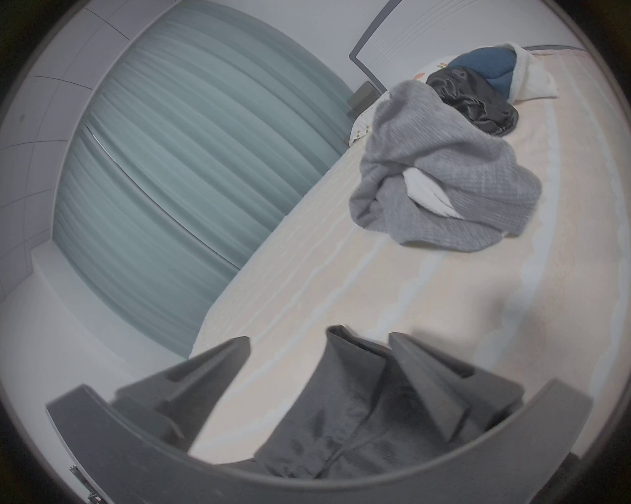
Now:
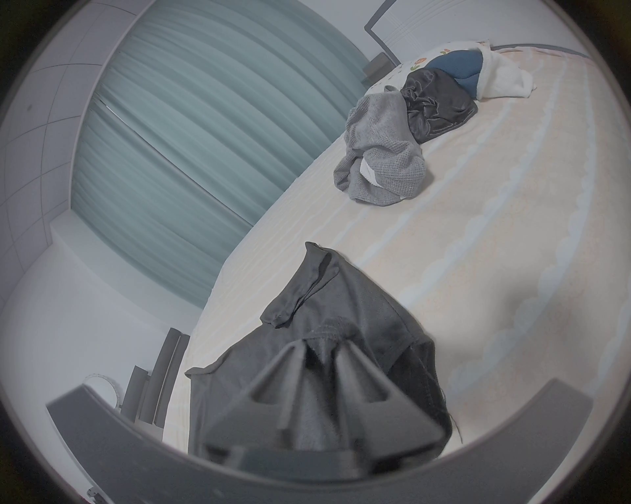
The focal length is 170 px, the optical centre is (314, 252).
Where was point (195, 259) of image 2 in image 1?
[175, 305]
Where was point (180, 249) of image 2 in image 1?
[159, 293]
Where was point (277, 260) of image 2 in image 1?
[268, 336]
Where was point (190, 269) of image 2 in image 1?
[171, 316]
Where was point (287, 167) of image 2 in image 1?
[274, 206]
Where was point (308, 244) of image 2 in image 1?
[332, 336]
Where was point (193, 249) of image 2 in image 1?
[174, 294]
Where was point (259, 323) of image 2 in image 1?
[251, 450]
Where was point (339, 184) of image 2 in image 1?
[359, 218]
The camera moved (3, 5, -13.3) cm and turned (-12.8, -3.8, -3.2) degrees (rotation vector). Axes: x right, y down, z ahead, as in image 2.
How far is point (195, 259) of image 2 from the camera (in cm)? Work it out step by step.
Match in image 1: (175, 305)
Lens distortion: too large to triangulate
Depth ~ 164.6 cm
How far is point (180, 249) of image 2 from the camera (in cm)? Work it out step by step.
Match in image 1: (159, 293)
Lens distortion: too large to triangulate
Depth ~ 155.1 cm
